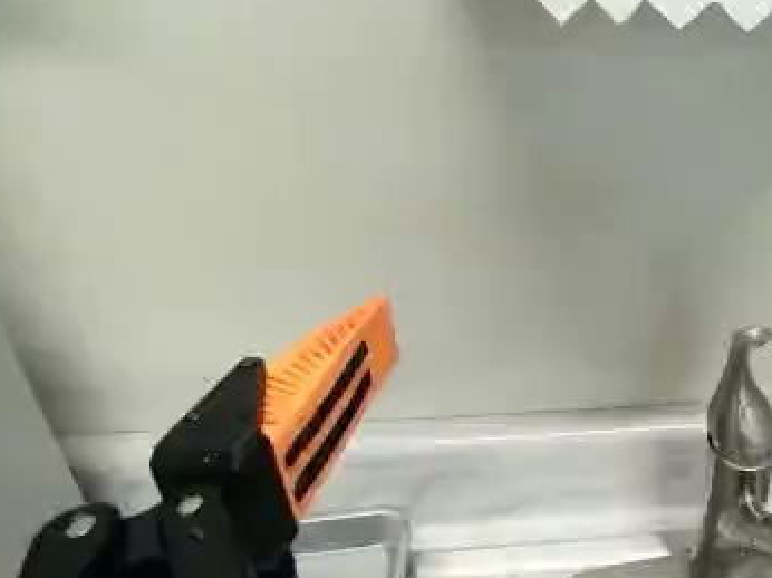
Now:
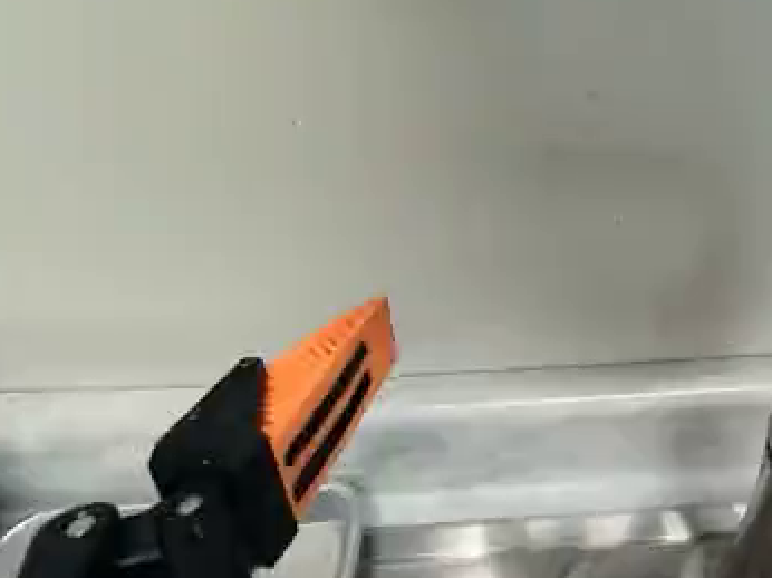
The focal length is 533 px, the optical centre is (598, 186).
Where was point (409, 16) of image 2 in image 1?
[484, 159]
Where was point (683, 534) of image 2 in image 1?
[663, 552]
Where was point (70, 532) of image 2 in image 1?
on the gripper
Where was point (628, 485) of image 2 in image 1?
[617, 515]
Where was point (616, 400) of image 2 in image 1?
[606, 433]
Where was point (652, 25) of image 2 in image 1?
[621, 163]
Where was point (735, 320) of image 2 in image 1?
[691, 366]
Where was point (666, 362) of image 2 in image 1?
[642, 405]
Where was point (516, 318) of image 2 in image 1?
[533, 365]
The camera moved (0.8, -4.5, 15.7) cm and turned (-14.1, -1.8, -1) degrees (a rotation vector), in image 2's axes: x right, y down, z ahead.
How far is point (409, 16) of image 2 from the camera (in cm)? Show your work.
In image 1: (484, 159)
Lens distortion: small
With the camera's turn undone = (484, 159) rotated by (14.1, 1.8, 1) degrees = (498, 22)
Disparity in x = 498 - 409 = 89 px
Pixels from centre = 498 - 598 = -100 px
Depth = (focal length × move right - pixels from centre × move ahead) / disparity = (533 × 0.8 - (-100) × 15.7) / 89 = (426.4 - (-1570)) / 89 = 1996.4 / 89 = 22.4 cm
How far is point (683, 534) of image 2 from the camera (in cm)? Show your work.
In image 1: (663, 552)
Lens distortion: small
With the camera's turn undone = (663, 552) rotated by (14.1, 1.8, 1) degrees = (667, 386)
Disparity in y = 386 - 534 = -148 px
Pixels from centre = 386 - 186 = 200 px
Depth = (focal length × move down - pixels from centre × move ahead) / disparity = (533 × (-4.5) - 200 × 15.7) / (-148) = (-2398.5 - 3140) / (-148) = -5538.5 / (-148) = 37.4 cm
